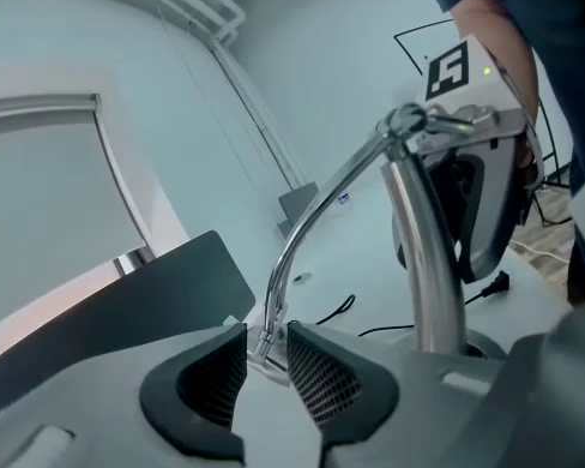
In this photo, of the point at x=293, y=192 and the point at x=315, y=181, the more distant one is the point at x=315, y=181.
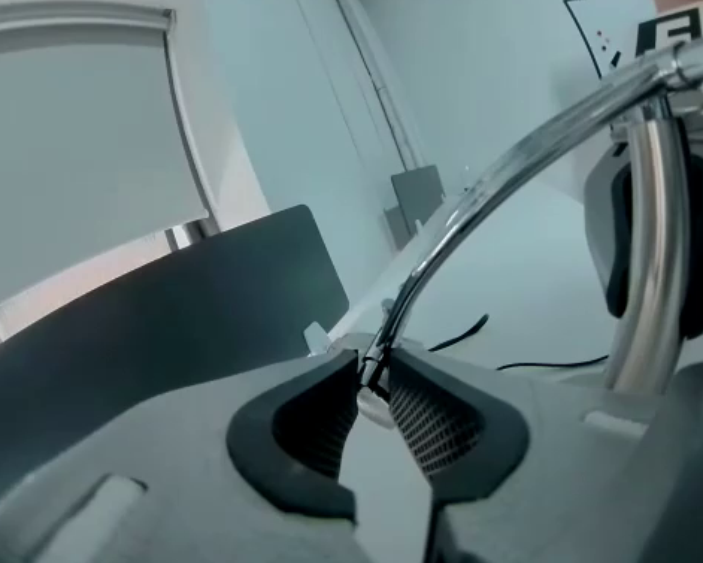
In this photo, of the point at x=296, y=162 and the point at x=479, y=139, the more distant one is the point at x=479, y=139.
